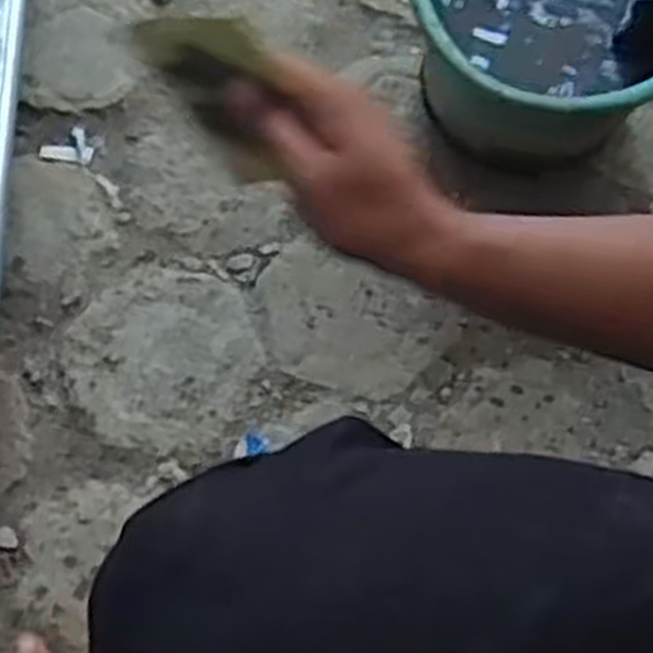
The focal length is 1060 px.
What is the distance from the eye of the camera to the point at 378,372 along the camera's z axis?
1.04 metres

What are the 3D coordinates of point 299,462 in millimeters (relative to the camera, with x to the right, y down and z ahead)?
(-13, 68, 524)

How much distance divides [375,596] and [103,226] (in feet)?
2.29

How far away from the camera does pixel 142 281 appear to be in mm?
1056

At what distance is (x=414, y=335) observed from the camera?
1047 millimetres

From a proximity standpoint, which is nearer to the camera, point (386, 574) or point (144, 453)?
point (386, 574)

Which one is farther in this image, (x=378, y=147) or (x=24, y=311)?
(x=24, y=311)

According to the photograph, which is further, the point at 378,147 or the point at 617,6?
the point at 617,6

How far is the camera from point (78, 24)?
3.773 feet

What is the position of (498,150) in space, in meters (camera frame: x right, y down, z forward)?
(0.172, -0.177, 1.085)

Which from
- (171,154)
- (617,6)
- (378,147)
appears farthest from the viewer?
(171,154)

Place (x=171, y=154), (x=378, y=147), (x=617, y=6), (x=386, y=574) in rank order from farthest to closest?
1. (x=171, y=154)
2. (x=617, y=6)
3. (x=378, y=147)
4. (x=386, y=574)

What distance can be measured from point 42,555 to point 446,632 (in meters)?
0.60

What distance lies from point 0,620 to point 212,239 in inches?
16.60

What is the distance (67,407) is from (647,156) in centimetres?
64.1

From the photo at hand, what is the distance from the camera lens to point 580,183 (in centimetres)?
109.4

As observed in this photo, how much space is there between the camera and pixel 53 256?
105.1cm

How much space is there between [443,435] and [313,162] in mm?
473

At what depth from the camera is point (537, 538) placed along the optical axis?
478mm

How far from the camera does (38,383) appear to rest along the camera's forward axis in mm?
1022

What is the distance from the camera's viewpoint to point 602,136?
109.4 centimetres

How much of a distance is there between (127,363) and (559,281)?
54.1cm

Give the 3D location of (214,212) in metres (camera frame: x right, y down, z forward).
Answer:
(-0.115, -0.116, 1.080)
